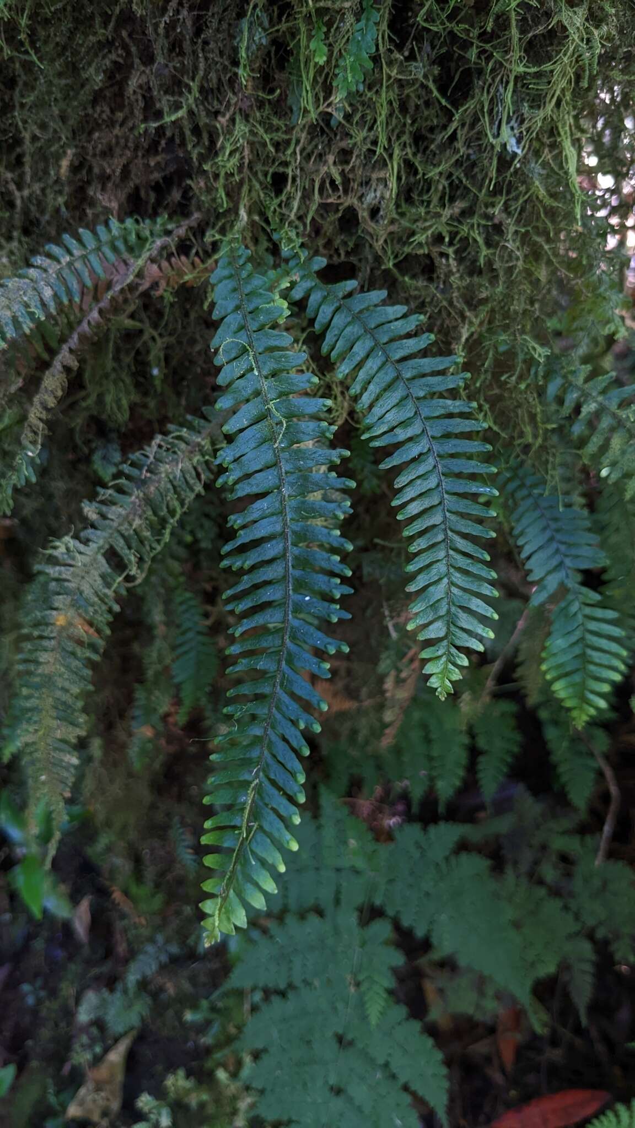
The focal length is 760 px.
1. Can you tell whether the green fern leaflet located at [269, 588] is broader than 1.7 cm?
yes
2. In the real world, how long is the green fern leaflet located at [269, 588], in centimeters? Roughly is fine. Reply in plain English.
At full length, the green fern leaflet located at [269, 588] measures close to 19 cm.
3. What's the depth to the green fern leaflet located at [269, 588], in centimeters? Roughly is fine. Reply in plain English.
In this image, the depth of the green fern leaflet located at [269, 588] is roughly 21 cm.
